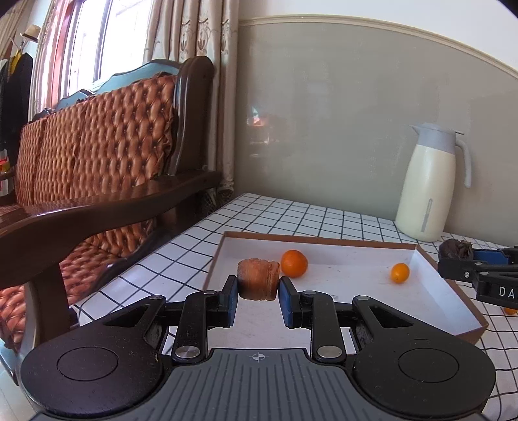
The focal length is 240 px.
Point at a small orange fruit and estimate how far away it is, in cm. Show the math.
Location: (294, 262)
Edges: (280, 261), (307, 266)
Apparent size = √((307 − 280)² + (266 − 261)²) = 27 px
True size ≈ 3.9 cm
Distance from the camera = focal length × true size / apparent size = 240 × 3.9 / 27 = 34.7 cm
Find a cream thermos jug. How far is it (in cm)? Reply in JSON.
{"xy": [427, 193], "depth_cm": 45.1}
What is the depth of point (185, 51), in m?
0.589
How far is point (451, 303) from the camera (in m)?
0.252
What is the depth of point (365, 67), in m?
0.521
